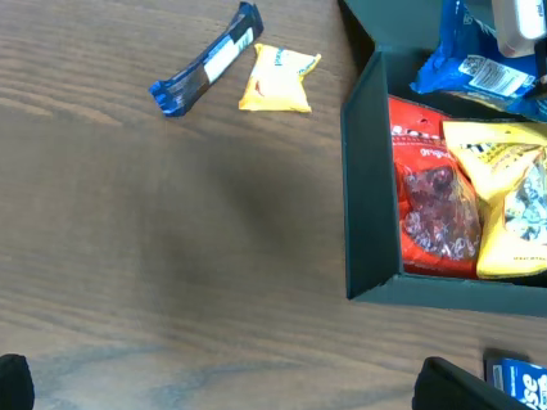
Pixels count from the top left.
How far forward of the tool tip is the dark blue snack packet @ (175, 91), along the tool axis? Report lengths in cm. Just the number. 29.8
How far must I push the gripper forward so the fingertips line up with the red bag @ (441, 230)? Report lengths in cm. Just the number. 21.1
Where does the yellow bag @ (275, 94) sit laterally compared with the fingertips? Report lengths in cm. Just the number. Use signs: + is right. 4.8
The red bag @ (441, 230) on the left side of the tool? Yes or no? no
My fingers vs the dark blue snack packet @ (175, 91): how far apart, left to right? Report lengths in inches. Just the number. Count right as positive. -1.5
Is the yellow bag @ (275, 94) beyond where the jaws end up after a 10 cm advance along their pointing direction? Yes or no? yes
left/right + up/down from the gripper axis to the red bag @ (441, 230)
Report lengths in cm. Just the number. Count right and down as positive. (16.6, 6.5)
